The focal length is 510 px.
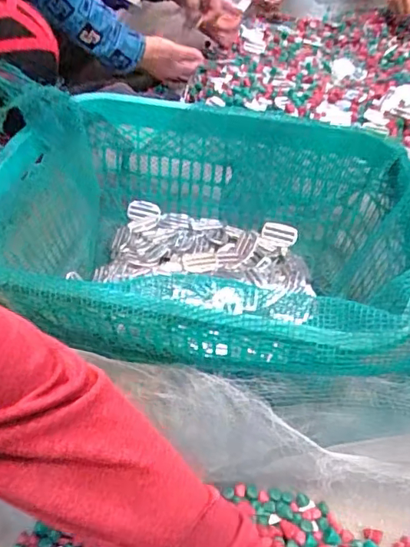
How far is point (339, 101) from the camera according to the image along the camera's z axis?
3.438ft

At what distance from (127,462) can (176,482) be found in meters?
0.038

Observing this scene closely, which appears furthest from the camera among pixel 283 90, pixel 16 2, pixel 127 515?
pixel 283 90

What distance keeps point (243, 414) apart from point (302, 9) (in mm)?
1140

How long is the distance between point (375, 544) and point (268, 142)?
47.1cm

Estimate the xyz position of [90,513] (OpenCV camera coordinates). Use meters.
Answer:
(-0.060, 0.127, 0.252)

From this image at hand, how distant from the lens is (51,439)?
0.242 m

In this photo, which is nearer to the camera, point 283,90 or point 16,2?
point 16,2

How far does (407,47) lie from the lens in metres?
1.167

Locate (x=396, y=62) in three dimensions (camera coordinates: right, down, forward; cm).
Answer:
(39.9, -42.7, 112.3)

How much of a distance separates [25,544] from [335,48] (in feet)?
3.824

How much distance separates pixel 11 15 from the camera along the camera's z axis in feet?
1.974

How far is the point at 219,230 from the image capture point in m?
0.693

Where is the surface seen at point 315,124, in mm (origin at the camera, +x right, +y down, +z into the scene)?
(133, -173, 641)

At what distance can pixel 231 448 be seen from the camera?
421mm

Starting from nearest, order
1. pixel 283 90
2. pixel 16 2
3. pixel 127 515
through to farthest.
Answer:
pixel 127 515
pixel 16 2
pixel 283 90

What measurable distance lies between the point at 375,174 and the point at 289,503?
1.303 ft

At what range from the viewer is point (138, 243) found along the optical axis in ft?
2.236

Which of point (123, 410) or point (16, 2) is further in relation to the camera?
point (16, 2)

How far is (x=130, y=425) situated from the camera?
10.76 inches

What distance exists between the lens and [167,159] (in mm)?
701

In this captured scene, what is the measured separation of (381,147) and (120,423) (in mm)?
491
